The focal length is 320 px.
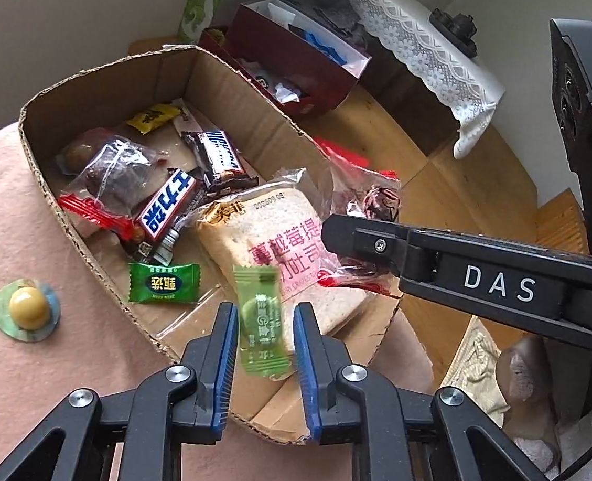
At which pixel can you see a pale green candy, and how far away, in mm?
(262, 321), 121 mm

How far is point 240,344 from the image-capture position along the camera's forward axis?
0.12 metres

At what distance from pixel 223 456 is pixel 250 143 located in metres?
0.24

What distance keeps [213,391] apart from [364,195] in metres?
0.11

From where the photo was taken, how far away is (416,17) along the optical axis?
0.85 metres

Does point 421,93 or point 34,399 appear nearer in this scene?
point 34,399

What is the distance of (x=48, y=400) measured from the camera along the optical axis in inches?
5.28

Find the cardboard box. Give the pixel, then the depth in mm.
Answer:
(83, 91), 176 mm

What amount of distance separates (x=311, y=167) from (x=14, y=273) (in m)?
0.23

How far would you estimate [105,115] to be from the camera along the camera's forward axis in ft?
0.70

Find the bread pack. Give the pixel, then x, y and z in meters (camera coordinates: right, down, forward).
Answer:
(272,237), at (-0.015, -0.002, 0.207)

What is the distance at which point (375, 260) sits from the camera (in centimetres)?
13.9

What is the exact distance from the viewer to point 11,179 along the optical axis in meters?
0.17

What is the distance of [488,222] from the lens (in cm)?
107.5

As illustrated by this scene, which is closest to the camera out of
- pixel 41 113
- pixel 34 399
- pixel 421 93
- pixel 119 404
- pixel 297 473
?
pixel 119 404

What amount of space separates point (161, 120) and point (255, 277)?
0.613 ft

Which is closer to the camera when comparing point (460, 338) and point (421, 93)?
point (460, 338)

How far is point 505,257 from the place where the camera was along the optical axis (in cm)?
6.7

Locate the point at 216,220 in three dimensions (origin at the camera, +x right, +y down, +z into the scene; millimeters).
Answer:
(-49, -12, 196)

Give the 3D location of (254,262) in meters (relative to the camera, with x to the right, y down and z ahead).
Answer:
(-0.026, 0.013, 0.199)
